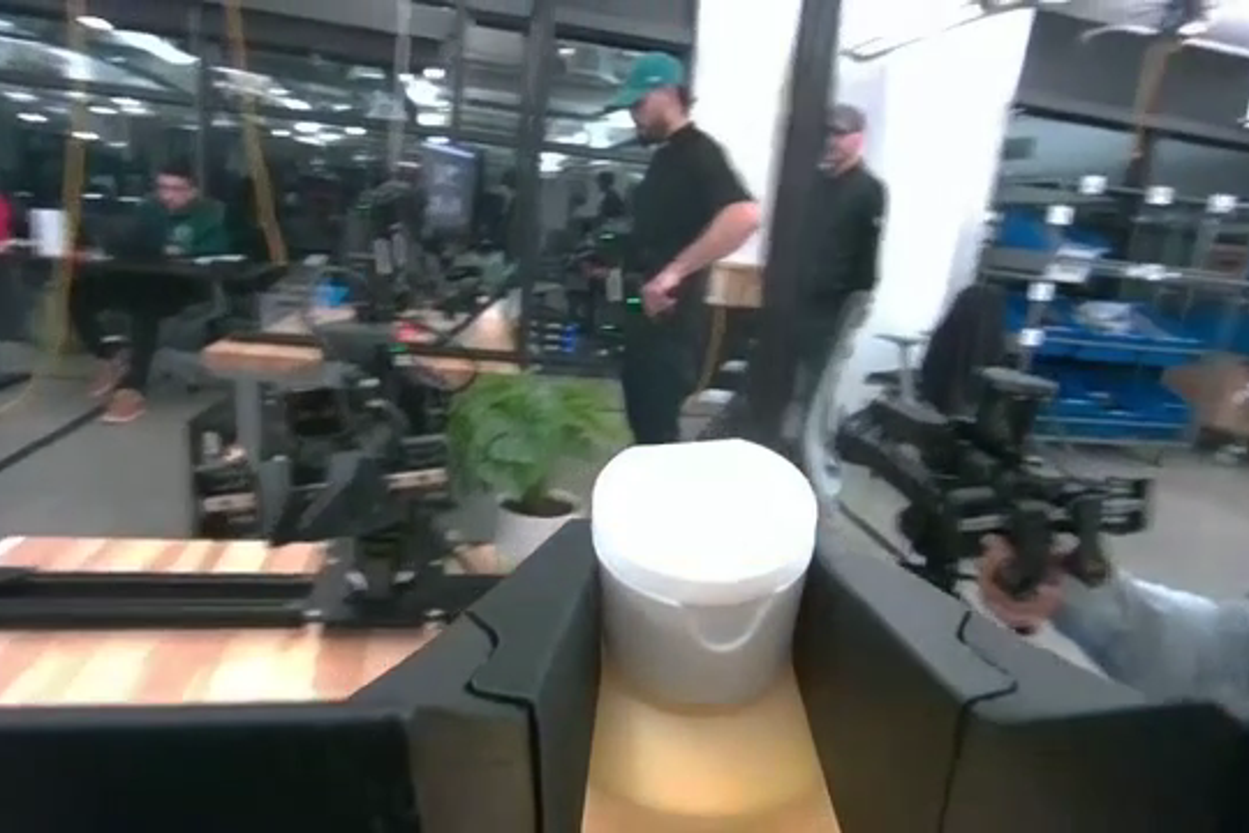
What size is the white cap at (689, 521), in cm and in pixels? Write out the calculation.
Real size ~ 2.7 cm
Edge pixels: (593, 521), (815, 521)
Size in pixels = 815 - 593 = 222 px
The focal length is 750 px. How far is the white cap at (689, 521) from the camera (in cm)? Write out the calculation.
Depth = focal length * real size / size in pixels = 750 * 2.7 / 222 = 9.1 cm
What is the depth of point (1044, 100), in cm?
458.9
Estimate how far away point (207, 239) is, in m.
4.146
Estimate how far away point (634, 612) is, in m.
0.087
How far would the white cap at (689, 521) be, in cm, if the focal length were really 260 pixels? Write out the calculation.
Depth = focal length * real size / size in pixels = 260 * 2.7 / 222 = 3.2 cm
